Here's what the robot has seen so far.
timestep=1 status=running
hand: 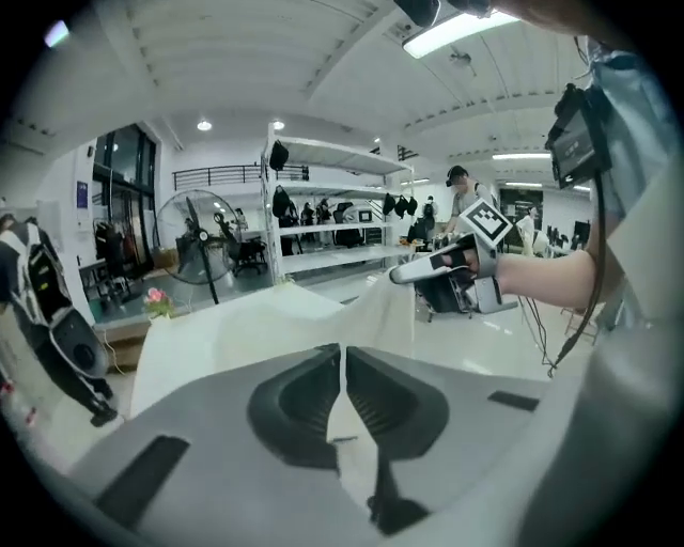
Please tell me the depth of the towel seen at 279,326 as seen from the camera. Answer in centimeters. ~48.6 centimetres
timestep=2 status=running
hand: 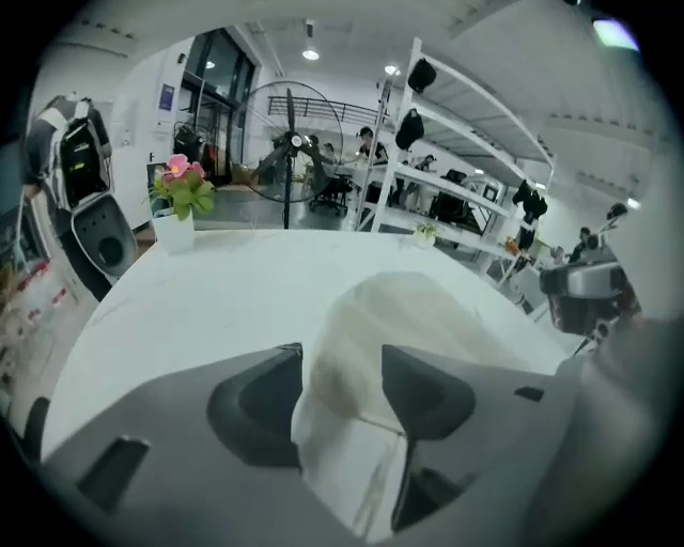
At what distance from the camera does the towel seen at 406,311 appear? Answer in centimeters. ~19.4 centimetres
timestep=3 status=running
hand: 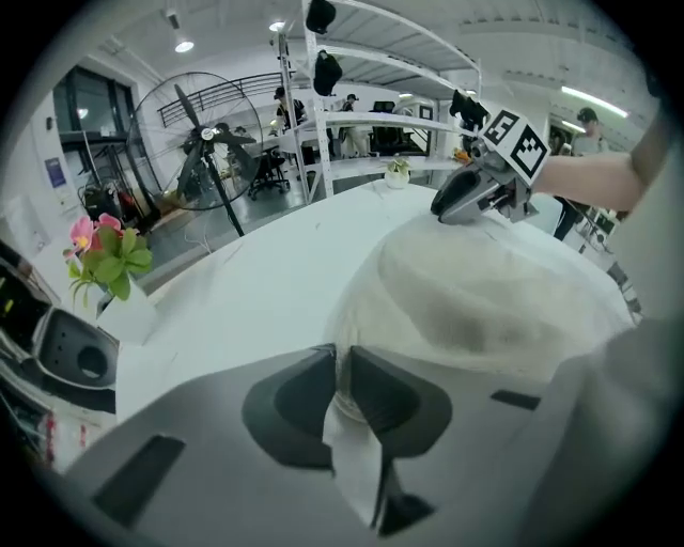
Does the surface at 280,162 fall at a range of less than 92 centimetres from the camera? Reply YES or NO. NO
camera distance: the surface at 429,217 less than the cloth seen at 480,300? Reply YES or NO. NO
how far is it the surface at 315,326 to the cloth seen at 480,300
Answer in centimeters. ~16.2 centimetres
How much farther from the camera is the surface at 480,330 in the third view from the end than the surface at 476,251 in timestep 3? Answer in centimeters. 116.7 centimetres
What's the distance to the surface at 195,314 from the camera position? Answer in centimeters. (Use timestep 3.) ~14.4 centimetres
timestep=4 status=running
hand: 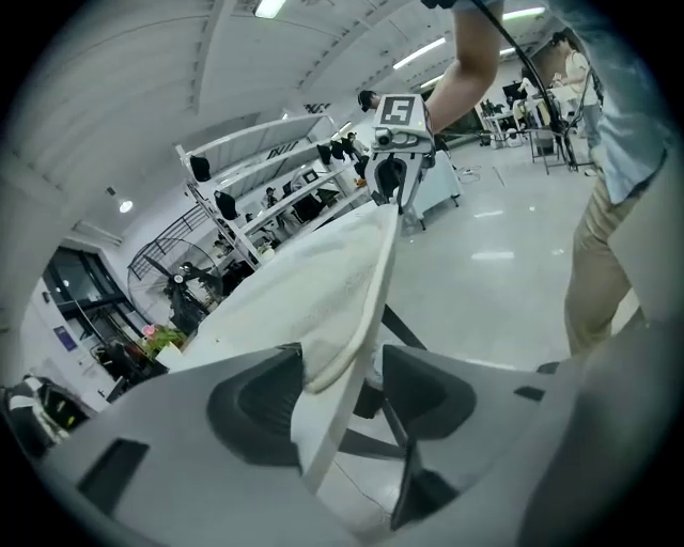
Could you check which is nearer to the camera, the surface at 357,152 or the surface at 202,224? the surface at 357,152
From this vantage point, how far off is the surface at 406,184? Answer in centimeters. ~22.3 centimetres
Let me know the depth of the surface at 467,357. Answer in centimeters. ~60.6 centimetres
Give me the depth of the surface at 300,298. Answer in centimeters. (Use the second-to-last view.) ~15.3 centimetres
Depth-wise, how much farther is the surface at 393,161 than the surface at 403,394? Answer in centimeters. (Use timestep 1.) ~176.9 centimetres
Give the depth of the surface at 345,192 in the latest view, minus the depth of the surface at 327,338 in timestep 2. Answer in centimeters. 252.3 centimetres
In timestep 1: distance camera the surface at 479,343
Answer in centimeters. ~119.5 centimetres
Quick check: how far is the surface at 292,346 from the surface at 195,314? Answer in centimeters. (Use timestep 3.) ~13.2 centimetres
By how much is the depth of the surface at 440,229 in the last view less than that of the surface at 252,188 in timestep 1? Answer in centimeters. 430.9 centimetres
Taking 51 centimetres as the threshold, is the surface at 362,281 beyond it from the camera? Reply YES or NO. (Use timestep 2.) NO
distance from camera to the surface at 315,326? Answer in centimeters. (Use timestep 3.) ~13.1 centimetres
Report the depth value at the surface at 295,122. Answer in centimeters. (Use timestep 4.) ~153.7 centimetres
